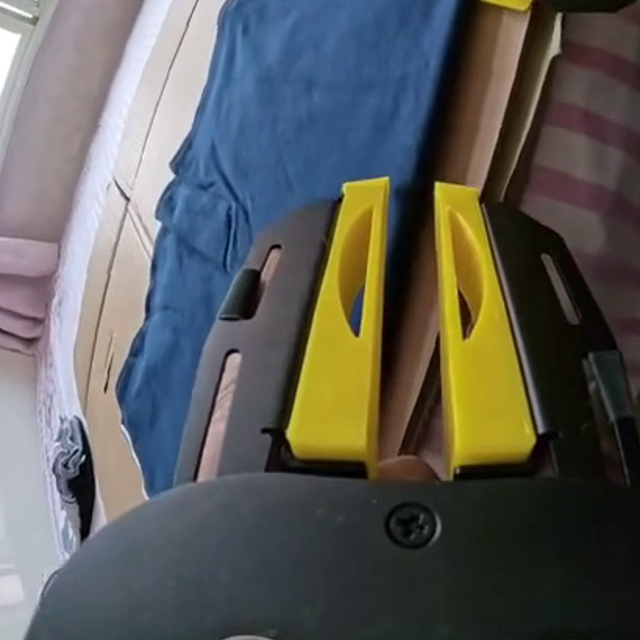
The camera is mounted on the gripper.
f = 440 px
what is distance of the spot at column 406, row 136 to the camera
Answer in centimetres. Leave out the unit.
33
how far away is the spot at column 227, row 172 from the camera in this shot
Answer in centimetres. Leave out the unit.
59
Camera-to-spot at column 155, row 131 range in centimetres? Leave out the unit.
118
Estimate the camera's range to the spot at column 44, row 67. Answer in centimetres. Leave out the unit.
282
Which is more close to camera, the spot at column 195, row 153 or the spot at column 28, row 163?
spot at column 195, row 153
